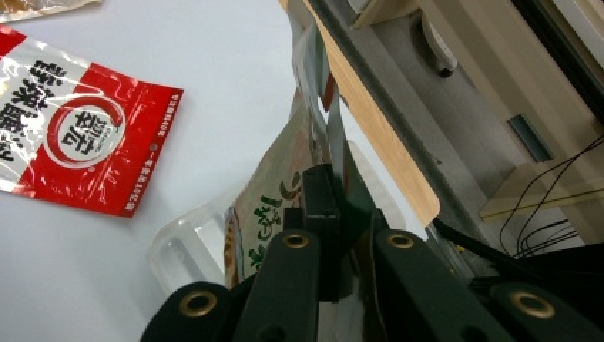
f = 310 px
shallower of the spot at 190,44 and the spot at 188,275	The spot at 188,275.
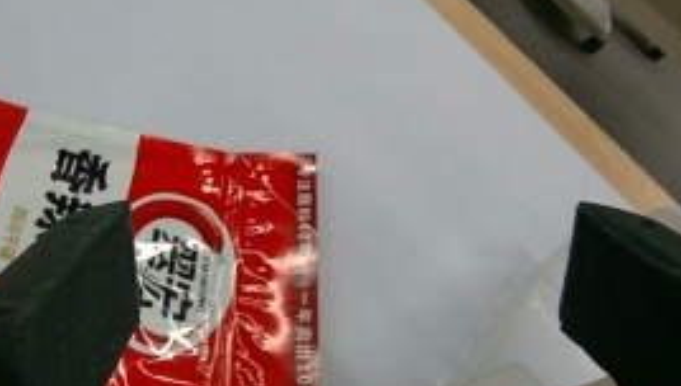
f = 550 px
shallower of the spot at 283,217 and the spot at 118,331	The spot at 118,331.
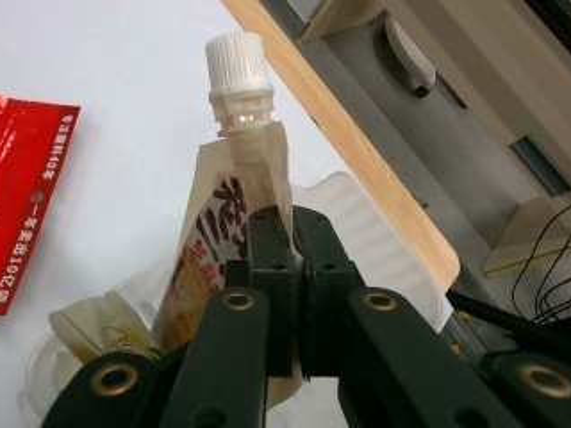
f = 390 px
shallower of the spot at 507,300 and the spot at 377,20	The spot at 507,300.
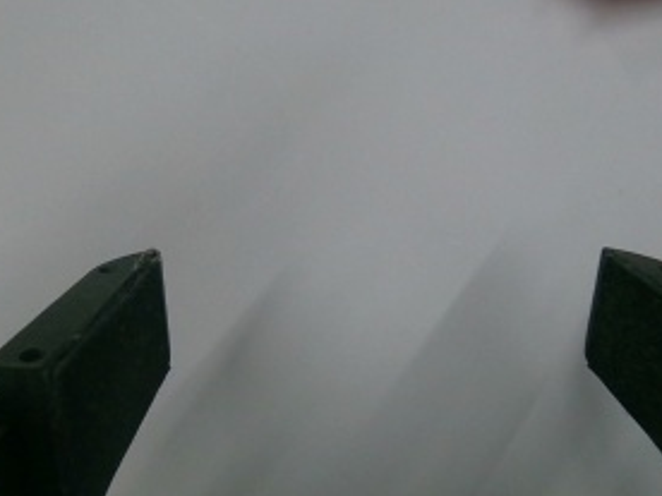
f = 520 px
shallower of the spot at 396,286 and the spot at 164,85	The spot at 396,286.
